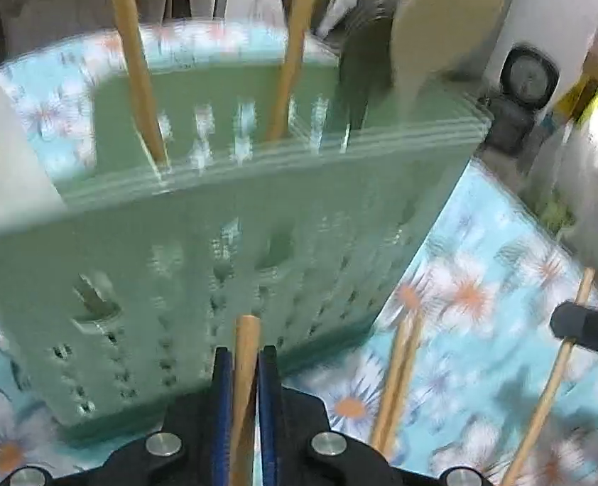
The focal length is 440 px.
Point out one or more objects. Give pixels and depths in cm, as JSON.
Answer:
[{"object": "wooden chopstick", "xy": [240, 484], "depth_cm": 10.1}, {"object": "wooden spoon", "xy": [442, 8], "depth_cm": 14.0}, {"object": "green star-cut basket", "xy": [215, 229], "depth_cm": 11.5}]

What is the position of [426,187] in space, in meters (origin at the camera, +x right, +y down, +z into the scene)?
(0.049, -0.021, 0.161)

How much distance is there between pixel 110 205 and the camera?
89mm

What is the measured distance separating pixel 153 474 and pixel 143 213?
0.058 metres

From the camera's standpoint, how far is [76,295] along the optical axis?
10.3cm

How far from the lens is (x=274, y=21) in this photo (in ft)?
4.734

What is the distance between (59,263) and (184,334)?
0.208ft

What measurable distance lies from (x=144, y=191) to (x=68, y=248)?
0.023 meters

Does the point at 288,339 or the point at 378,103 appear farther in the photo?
the point at 288,339

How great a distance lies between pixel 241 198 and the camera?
111 mm

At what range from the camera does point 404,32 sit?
0.143m

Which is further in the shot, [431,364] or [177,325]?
[431,364]

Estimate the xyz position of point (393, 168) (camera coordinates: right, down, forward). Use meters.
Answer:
(0.031, -0.024, 0.139)

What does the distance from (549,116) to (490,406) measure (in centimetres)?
209.1

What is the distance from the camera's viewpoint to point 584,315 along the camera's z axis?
0.188 metres

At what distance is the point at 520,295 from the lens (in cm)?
29.9

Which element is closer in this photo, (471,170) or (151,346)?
(151,346)

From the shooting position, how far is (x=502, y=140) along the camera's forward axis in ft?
5.100
